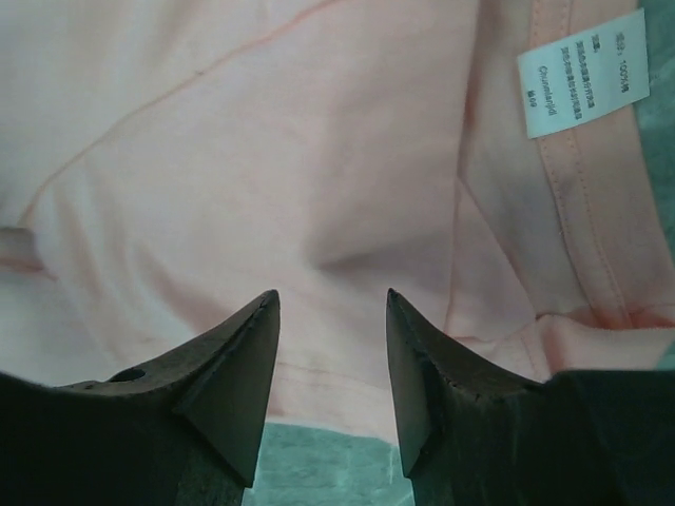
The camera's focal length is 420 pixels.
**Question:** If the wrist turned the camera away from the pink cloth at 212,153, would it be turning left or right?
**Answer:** right

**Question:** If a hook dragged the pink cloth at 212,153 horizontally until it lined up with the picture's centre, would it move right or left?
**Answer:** right

